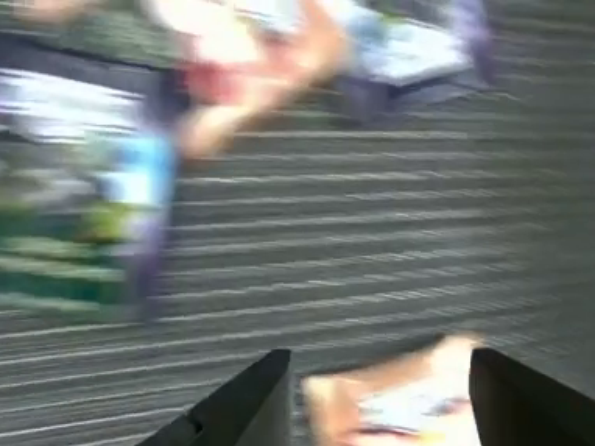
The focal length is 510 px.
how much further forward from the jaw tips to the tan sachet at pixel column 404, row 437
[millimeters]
Around 58 mm forward.
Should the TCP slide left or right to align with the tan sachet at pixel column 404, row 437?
right
